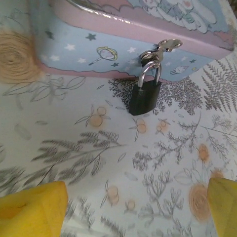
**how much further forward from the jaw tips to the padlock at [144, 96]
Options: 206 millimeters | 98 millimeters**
98 millimeters

